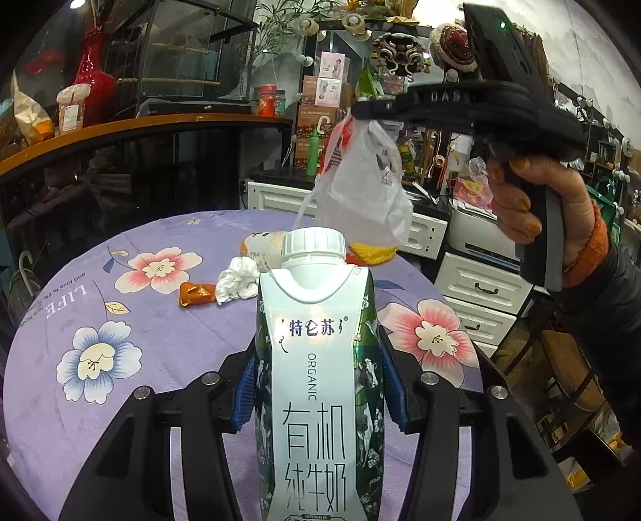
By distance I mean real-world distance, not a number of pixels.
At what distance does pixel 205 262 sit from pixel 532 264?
45.4cm

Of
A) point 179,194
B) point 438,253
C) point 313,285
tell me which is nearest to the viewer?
point 313,285

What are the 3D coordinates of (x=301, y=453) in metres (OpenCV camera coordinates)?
(-0.007, 0.063, 0.066)

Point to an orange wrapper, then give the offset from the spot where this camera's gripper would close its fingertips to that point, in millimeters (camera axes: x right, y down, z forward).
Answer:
[194,293], offset (-173, -2, 175)

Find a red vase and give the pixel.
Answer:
(94, 80)

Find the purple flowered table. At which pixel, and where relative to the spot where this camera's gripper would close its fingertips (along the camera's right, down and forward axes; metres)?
(120, 361), offset (-0.236, 0.073, 0.071)

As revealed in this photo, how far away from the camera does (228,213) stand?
0.61 m

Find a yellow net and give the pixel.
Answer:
[375,251]

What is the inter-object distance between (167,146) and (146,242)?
1.65 meters

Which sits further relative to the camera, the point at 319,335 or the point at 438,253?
the point at 438,253

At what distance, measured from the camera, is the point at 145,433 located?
0.147 feet

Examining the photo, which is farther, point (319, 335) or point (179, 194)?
point (179, 194)

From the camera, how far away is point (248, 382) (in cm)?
8.2

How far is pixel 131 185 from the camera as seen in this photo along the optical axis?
1.28 metres

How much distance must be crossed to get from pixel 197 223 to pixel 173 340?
1.241 ft

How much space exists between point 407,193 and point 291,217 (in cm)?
49.6

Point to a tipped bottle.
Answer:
(263, 245)

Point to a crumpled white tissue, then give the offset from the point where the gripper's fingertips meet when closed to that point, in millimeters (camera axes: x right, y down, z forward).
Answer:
(238, 279), offset (-116, -21, 205)

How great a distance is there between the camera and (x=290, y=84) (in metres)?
1.04

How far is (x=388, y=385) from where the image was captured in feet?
0.27

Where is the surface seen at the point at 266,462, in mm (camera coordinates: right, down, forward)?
(-20, 70, 67)

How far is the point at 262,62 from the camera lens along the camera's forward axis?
3.278 feet

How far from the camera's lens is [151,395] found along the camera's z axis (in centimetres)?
6.2
